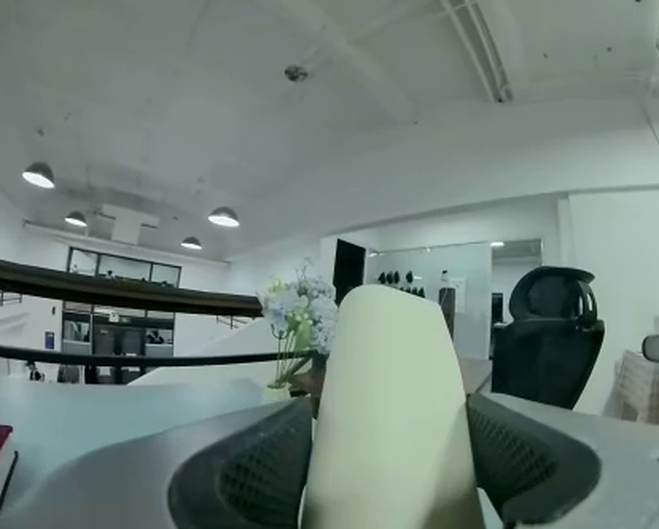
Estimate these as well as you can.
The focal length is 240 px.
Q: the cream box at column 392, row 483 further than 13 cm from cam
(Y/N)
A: N
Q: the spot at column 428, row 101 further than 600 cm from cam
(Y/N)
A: N
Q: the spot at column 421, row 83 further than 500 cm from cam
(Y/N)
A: N
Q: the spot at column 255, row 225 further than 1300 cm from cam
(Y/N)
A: N
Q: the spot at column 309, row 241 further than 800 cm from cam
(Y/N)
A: N
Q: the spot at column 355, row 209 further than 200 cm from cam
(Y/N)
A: Y
